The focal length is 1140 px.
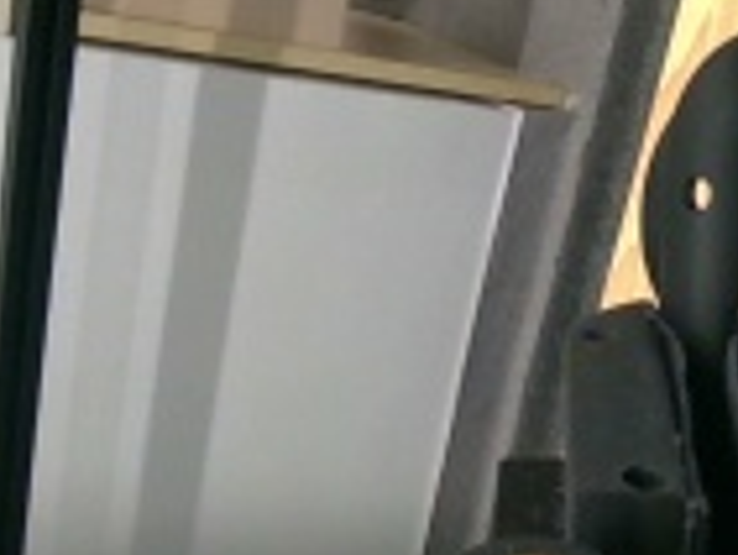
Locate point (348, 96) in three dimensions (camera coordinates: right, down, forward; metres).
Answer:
(-0.018, -0.209, 1.361)

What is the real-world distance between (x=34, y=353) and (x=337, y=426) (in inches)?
22.29

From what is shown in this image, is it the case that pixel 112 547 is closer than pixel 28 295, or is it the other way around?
pixel 28 295

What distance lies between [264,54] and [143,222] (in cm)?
22.9

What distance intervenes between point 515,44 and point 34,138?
0.856 m

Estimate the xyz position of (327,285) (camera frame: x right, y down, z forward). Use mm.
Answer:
(-45, 11, 1429)

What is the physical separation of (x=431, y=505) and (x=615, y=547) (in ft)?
5.214

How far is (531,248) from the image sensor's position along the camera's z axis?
1.523 metres

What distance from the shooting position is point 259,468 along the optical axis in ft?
4.861

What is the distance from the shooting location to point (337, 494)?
5.080 feet

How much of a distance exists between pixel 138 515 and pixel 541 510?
1412mm

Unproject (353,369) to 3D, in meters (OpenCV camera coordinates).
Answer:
(-0.014, 0.119, 1.488)

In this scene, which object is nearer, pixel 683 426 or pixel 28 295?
pixel 683 426

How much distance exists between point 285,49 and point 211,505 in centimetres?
57.2

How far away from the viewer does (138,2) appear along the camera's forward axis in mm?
1269

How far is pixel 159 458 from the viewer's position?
142.6cm

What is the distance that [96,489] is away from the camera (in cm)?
141.1

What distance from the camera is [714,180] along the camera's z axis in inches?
3.94

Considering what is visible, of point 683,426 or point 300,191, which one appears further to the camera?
point 300,191

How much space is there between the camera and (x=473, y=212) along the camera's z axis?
148.8 cm

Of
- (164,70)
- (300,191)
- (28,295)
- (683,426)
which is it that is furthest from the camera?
(300,191)

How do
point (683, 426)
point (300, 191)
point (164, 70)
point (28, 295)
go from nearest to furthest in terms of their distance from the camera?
point (683, 426), point (28, 295), point (164, 70), point (300, 191)

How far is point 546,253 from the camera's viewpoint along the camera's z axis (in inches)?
60.29
